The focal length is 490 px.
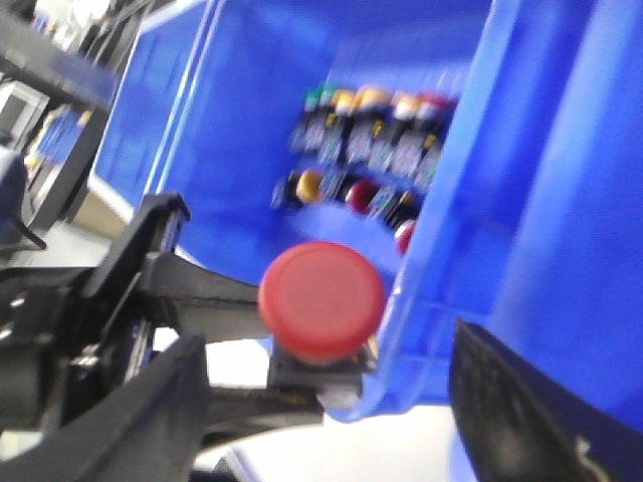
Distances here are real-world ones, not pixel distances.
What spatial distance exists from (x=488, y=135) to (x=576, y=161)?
4.0 cm

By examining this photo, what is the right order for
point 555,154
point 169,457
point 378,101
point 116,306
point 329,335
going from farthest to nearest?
point 378,101, point 116,306, point 555,154, point 329,335, point 169,457

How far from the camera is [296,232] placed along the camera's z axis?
0.560m

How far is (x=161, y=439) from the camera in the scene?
0.291 feet

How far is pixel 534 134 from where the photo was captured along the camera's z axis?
0.200m

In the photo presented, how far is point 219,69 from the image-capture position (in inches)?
21.30

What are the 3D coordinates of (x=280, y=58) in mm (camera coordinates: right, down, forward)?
(-53, -202, 579)

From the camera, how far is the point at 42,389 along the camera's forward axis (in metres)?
0.159

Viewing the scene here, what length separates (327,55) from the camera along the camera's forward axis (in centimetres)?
60.5

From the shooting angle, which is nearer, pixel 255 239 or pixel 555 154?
pixel 555 154

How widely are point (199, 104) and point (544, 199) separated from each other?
1.465 ft

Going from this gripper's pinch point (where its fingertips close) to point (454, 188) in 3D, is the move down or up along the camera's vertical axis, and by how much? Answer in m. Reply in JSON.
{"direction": "up", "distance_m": 0.048}

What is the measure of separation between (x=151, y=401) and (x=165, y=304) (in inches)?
4.18

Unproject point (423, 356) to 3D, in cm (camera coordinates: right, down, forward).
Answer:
(4.4, 5.7, 22.2)

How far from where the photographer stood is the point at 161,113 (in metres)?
0.684

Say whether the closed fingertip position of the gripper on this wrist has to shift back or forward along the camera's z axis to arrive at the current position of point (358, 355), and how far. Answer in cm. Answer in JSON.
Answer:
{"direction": "forward", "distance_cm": 4.7}

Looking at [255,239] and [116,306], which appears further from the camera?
[255,239]

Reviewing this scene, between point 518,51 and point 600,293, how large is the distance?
92mm

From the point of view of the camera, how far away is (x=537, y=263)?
157 mm

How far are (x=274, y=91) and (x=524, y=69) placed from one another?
430 mm

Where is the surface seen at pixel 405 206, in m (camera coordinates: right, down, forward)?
(0.065, -0.020, 0.401)

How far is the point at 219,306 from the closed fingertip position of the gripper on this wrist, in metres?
0.075

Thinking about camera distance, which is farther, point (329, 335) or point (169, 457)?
point (329, 335)

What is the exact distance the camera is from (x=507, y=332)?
157 millimetres

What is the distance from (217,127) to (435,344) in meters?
0.406

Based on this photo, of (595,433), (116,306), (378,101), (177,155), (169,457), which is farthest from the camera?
(177,155)

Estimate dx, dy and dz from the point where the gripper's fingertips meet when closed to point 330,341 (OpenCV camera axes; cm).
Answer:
(0.0, -0.1, 1.9)
